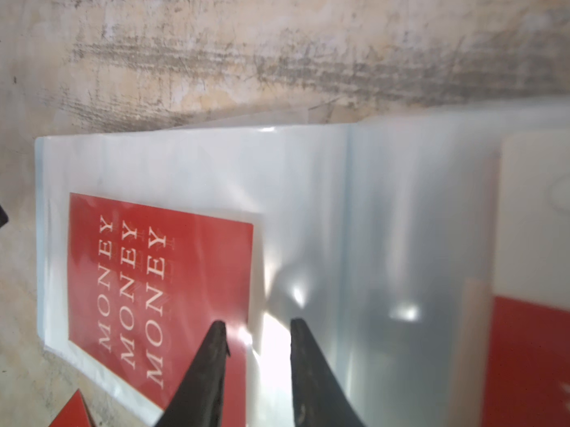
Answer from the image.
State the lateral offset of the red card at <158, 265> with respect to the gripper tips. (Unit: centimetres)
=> 5 cm left
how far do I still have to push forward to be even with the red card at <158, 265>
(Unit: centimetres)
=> ~5 cm
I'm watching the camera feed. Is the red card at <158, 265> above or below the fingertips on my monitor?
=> above
